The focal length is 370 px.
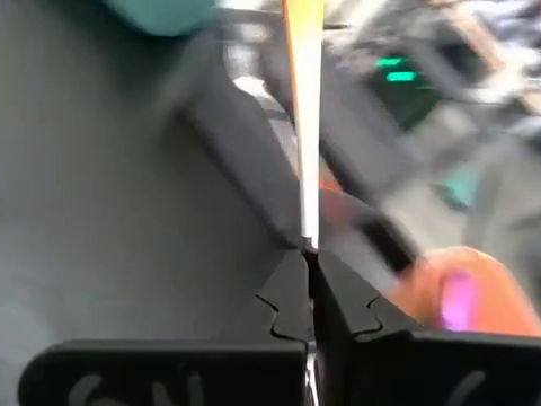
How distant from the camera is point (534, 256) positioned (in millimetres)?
2951

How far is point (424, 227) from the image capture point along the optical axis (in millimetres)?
2410

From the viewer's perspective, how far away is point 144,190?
26.1 cm

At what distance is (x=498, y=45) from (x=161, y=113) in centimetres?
291.8

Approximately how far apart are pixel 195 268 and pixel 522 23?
10.587ft

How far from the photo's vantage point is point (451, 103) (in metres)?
2.583

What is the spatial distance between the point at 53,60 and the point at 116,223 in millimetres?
144

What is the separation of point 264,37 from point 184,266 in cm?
22.7

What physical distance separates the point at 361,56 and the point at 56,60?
2917mm

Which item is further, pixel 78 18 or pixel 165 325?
pixel 78 18

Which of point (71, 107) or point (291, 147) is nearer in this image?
point (71, 107)

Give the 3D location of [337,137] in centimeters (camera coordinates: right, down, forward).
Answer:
(7.1, -7.0, 39.1)

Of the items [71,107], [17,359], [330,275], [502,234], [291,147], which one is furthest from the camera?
[502,234]

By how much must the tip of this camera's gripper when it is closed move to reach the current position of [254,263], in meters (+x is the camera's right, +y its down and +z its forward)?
(-0.022, 0.027, 0.175)

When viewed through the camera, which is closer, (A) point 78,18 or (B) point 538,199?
(A) point 78,18

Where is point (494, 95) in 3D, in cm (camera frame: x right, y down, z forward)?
(158.6, -76.3, 259.6)

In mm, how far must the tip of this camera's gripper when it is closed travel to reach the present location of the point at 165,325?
141

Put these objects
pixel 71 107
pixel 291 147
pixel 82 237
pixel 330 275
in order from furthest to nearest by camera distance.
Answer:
pixel 291 147, pixel 71 107, pixel 82 237, pixel 330 275

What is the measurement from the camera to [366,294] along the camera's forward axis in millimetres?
76

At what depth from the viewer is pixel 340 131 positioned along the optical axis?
38.6cm

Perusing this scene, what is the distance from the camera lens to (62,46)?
287 mm

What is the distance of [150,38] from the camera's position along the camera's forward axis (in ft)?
1.175

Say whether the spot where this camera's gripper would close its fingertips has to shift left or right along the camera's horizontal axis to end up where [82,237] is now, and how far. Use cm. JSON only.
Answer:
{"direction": "left", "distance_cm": 12.1}

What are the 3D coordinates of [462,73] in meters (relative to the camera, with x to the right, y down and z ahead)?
(1.369, -0.920, 2.613)

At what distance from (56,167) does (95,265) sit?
0.231ft

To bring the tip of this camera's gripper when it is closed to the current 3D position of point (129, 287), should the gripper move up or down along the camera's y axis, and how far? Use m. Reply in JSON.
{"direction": "down", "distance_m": 0.031}

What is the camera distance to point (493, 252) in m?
2.867
